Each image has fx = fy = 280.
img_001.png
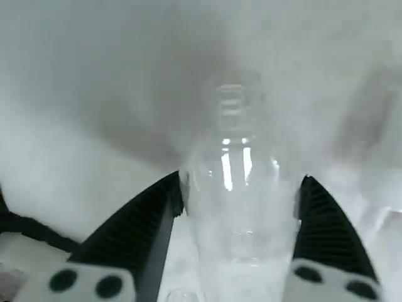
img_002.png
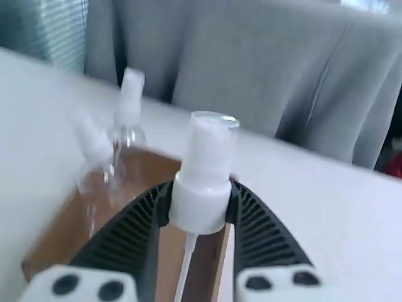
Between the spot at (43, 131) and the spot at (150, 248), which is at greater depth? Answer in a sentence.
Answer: The spot at (43, 131) sits farther back.
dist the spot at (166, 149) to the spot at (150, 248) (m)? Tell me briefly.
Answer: Best guess: 0.34 metres.
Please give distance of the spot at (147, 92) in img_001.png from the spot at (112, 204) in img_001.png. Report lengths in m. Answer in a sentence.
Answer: That's roughly 0.07 metres.
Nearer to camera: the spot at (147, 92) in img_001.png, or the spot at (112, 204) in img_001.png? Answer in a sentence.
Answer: The spot at (147, 92) in img_001.png is in front.
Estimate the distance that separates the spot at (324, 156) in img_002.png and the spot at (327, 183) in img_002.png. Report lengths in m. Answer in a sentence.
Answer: The distance is about 0.07 metres.
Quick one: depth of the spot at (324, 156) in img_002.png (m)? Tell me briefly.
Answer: 0.50 metres or so.
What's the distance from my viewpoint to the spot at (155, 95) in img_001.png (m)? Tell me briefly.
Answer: Estimated at 0.12 metres.
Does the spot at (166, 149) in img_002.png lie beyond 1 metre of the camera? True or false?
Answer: false
